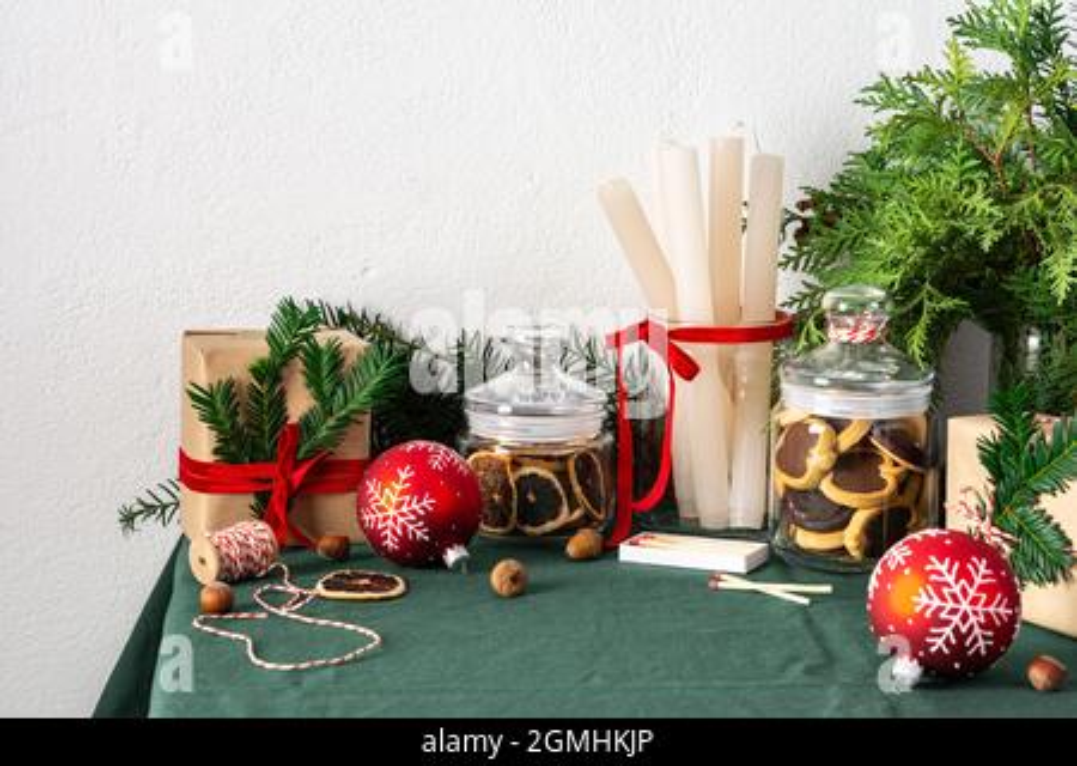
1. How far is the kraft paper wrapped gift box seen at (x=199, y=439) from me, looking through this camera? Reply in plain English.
Close to 4.9 feet.
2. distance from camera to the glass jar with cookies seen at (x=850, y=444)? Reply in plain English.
Approximately 4.7 feet.
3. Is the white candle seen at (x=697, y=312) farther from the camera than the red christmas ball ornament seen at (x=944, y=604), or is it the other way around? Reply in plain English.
I'd go with the white candle.
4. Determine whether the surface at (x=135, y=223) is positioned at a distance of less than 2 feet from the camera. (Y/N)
N
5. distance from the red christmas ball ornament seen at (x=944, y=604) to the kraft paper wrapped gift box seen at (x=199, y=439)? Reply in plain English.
I get 1.6 feet.
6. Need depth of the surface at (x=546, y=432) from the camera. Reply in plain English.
I'd estimate 4.9 feet.
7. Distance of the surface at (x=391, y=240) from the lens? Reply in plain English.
That's 5.4 feet.
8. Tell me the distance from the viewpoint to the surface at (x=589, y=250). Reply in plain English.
5.5 feet.
